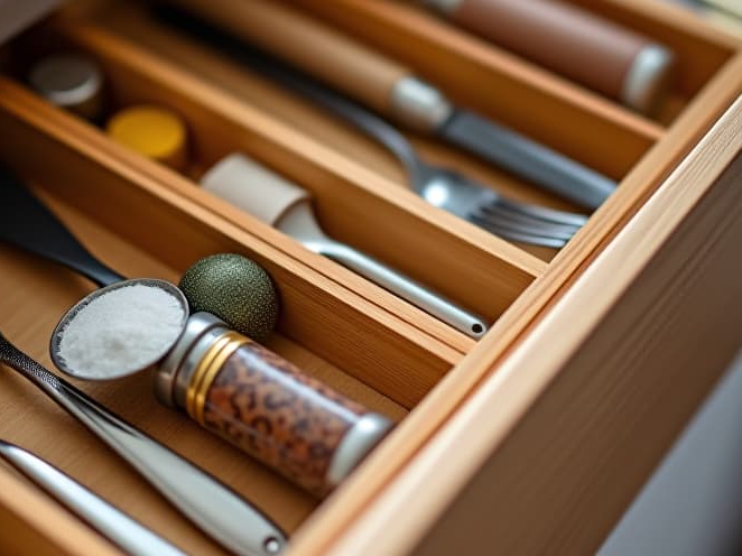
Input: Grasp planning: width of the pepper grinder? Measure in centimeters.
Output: 3.8 cm
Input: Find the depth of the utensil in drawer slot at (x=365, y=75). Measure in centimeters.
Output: 86.7 cm
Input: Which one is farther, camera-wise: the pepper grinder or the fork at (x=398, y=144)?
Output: The fork
